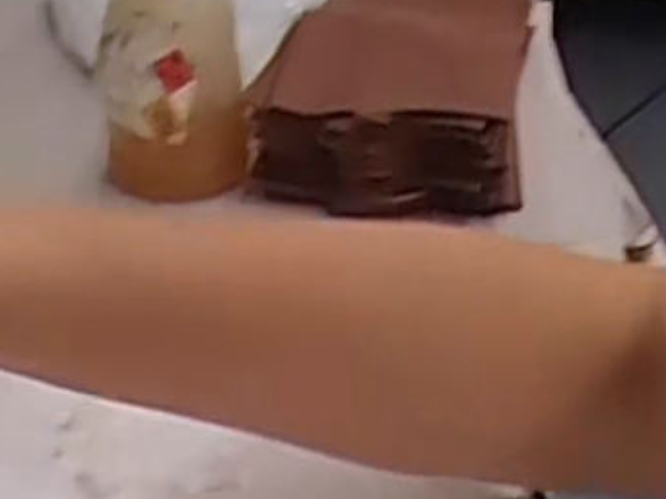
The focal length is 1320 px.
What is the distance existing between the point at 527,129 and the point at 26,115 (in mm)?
251

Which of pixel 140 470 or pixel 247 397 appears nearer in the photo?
pixel 247 397

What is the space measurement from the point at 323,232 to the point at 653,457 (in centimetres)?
12.1

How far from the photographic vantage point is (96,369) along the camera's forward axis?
36.2 cm

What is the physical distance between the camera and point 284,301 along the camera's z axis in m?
0.365

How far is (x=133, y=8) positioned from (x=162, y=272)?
0.246 metres

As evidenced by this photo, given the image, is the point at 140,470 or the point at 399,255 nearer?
the point at 399,255

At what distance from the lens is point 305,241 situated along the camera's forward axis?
0.366m

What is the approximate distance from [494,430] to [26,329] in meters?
0.140

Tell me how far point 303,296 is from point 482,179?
0.226 meters

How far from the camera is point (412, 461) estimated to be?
1.309 feet

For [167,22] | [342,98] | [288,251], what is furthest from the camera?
[342,98]

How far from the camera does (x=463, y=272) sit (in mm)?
378

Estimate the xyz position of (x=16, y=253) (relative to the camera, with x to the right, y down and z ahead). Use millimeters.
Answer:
(-79, 1, 334)

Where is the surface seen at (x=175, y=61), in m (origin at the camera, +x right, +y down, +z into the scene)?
(-0.067, -0.080, 0.568)

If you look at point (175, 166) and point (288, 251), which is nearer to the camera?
point (288, 251)

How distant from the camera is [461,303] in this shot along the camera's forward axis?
1.236 feet

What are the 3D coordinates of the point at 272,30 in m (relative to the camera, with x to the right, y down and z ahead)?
(-0.031, -0.113, 0.688)

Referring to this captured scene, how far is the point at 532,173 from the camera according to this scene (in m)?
0.658

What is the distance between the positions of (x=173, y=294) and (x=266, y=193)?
244 millimetres

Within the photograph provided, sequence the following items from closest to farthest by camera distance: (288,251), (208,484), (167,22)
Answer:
(288,251) < (208,484) < (167,22)

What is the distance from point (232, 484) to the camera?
455 millimetres

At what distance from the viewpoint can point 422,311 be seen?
1.231 ft
